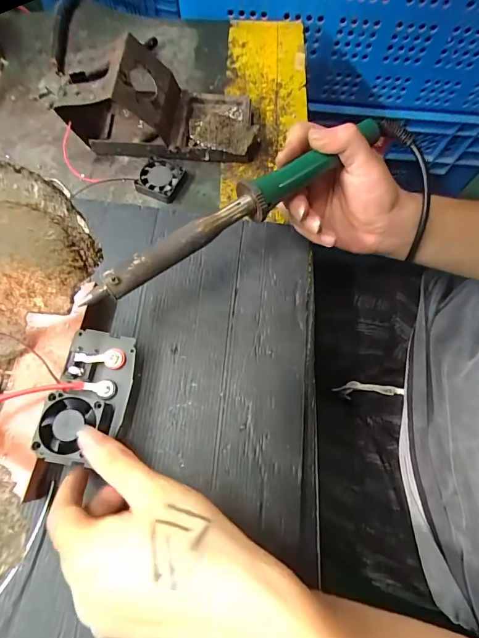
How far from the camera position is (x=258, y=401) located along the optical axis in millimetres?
294

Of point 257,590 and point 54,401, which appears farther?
point 54,401

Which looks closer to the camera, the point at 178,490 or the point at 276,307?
the point at 178,490

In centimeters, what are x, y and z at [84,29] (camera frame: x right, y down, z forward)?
(-17.6, -32.9, 41.1)

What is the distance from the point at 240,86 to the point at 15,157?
25.4 centimetres

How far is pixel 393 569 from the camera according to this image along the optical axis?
34.3 centimetres

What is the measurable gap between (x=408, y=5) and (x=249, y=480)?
1.910ft

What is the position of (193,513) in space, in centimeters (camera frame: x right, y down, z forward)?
(-2.5, 10.6, 19.7)

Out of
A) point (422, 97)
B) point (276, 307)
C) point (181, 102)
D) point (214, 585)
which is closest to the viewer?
point (214, 585)

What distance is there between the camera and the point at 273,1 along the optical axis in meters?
0.466

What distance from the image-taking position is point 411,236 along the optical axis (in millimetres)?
316

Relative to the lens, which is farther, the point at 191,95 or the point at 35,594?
the point at 191,95

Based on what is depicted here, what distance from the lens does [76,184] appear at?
1.194 ft

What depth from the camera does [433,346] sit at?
40.0cm

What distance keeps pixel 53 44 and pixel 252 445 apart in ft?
1.563

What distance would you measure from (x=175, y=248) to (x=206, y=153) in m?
0.166

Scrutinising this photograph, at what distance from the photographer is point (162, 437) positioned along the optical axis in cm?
28.5

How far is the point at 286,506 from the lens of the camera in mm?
268

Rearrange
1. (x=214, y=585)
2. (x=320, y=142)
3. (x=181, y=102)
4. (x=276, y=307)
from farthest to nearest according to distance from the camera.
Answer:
1. (x=181, y=102)
2. (x=276, y=307)
3. (x=320, y=142)
4. (x=214, y=585)

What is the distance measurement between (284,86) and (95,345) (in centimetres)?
34.9

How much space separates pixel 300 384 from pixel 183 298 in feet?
0.412

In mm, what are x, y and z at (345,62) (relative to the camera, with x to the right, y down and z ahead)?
(152, -369, 521)

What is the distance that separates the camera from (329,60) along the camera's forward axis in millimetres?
518
